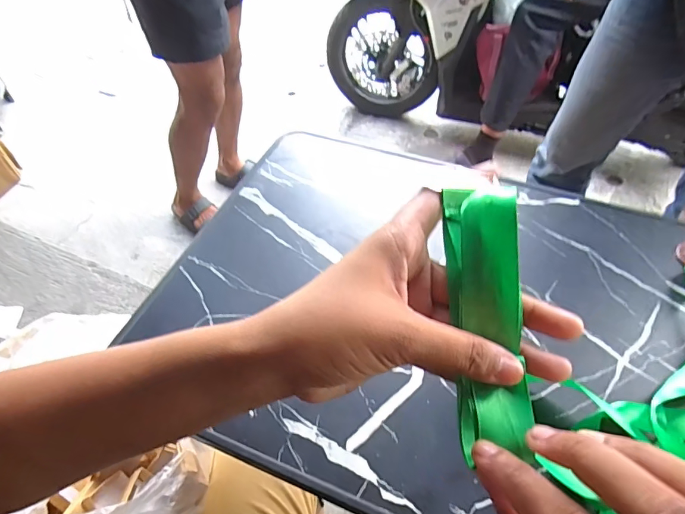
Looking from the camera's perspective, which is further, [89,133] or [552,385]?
[89,133]

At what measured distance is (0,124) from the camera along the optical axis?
1.710 meters

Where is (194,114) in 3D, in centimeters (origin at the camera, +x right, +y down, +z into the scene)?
(-36.5, -34.3, 111.2)

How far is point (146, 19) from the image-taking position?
92.3 cm

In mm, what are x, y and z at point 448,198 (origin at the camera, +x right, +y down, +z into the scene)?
(54, -29, 239)

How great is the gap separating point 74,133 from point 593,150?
186.5cm

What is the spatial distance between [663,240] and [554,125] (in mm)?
648

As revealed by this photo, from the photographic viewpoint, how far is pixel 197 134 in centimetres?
115.3

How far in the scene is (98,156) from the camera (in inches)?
71.54

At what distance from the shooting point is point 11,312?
3.023ft

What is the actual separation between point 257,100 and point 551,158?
1.419m

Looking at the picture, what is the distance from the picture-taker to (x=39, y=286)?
98.2 centimetres

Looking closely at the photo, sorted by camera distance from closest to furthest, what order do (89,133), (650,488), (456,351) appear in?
(650,488)
(456,351)
(89,133)

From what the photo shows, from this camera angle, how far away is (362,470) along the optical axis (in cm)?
31.6

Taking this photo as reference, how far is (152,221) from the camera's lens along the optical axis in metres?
1.506

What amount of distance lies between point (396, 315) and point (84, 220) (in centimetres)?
156.5

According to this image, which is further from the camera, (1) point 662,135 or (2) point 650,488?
(1) point 662,135

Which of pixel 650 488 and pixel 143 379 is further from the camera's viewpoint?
pixel 143 379

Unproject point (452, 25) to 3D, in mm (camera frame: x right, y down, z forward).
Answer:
(329, -694, 1463)

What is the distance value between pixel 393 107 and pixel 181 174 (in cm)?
97.9

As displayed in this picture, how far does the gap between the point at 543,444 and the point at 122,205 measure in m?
1.647

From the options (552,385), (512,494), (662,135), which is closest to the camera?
(512,494)

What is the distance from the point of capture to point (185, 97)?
1.077m
